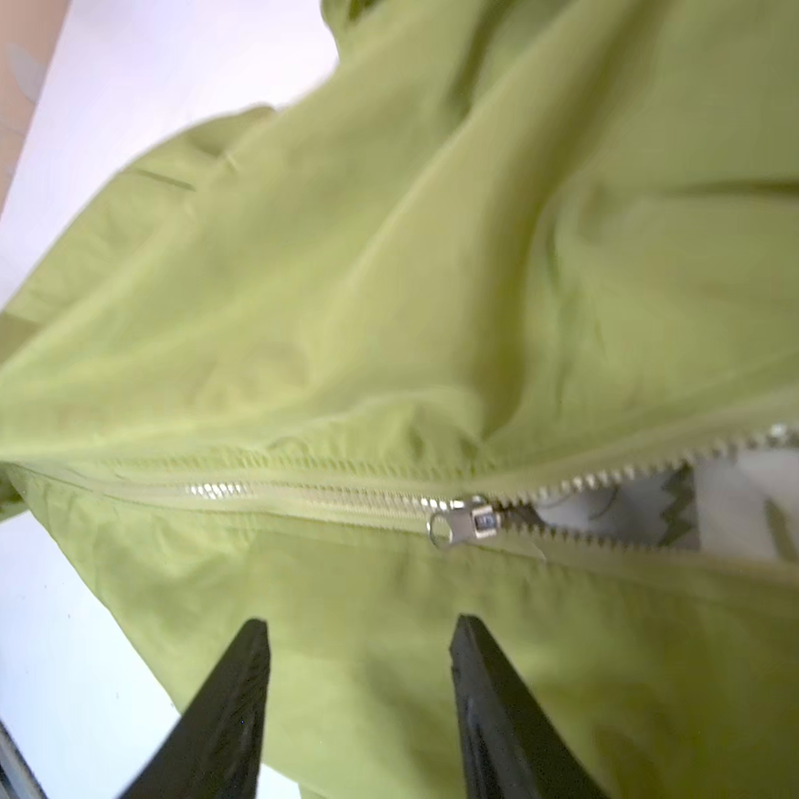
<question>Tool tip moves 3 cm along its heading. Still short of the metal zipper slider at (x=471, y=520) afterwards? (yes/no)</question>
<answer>Yes</answer>
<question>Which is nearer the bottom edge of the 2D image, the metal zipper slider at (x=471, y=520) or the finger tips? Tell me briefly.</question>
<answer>The finger tips are closer to the bottom edge than the metal zipper slider at (x=471, y=520).</answer>
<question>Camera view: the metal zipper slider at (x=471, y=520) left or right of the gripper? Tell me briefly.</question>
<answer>Right, as far as I can tell.</answer>
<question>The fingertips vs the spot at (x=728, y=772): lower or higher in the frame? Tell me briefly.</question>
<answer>The fingertips are higher in the frame.</answer>
